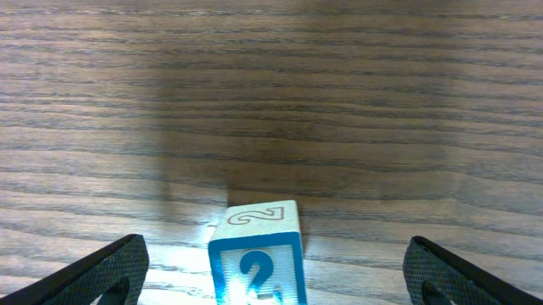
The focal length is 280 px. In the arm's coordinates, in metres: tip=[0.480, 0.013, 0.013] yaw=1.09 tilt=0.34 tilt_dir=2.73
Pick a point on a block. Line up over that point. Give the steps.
Block: pixel (255, 244)
Where the gripper would land: (270, 250)
Gap right in the picture ~ -0.004 m
Gap up in the picture ~ 0.007 m
Picture right, in the arm's axes = (cos(yaw), sin(yaw)) = (cos(1.09), sin(1.09)) = (0.462, 0.887)
Picture up, in the arm's axes = (-sin(yaw), cos(yaw)) = (-0.887, 0.462)
Move = gap right * picture right + gap up * picture up = -0.004 * (0.462, 0.887) + 0.007 * (-0.887, 0.462) = (-0.008, 0.000) m
New position = tip + move = (0.480, 0.013) + (-0.008, 0.000) = (0.472, 0.013) m
Length of the move = sqrt((-0.008)**2 + 0.000**2) = 0.008 m
Lined up already (within 0.02 m)? 0.008 < 0.02, so yes
